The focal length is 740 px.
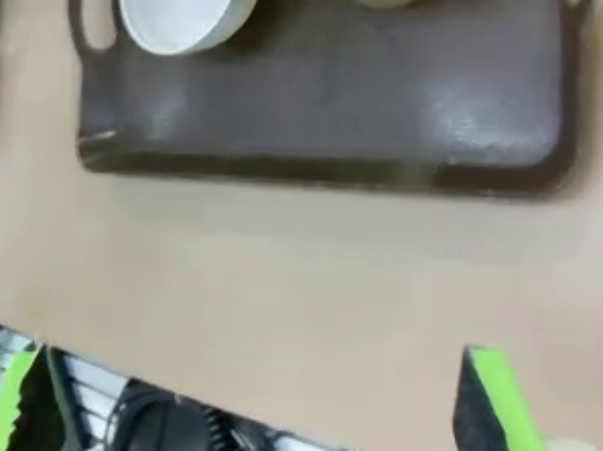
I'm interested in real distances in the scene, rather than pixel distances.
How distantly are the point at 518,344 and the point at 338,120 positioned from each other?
17.2 centimetres

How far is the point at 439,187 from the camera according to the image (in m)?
0.405

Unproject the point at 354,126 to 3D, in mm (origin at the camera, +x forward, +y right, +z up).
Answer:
(442, 32, 59)

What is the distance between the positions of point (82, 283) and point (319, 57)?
290mm

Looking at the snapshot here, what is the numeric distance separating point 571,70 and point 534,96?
0.081 ft

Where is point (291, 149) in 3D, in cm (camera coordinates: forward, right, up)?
(47.0, -0.6, 4.8)

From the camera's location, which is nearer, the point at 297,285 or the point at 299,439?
the point at 297,285

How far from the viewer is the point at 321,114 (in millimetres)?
456

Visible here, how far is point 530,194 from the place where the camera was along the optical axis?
37.5 cm

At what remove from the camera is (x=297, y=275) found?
0.476 m

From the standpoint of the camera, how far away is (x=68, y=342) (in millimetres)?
613

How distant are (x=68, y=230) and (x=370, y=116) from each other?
307mm

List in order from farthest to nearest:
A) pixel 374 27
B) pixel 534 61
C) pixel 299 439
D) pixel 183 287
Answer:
pixel 299 439
pixel 183 287
pixel 374 27
pixel 534 61

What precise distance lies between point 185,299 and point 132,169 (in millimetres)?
103

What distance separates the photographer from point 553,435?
0.378m

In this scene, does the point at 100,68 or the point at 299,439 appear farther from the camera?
the point at 299,439

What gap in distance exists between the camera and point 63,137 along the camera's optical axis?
24.21 inches

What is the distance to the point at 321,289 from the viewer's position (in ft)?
1.525

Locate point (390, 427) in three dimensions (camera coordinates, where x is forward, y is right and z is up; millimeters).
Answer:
(436, 55, -123)

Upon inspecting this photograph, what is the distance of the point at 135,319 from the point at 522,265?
1.011 feet

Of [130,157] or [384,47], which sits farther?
[130,157]

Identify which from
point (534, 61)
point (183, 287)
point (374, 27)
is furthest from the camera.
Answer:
point (183, 287)

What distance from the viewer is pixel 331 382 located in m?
0.461
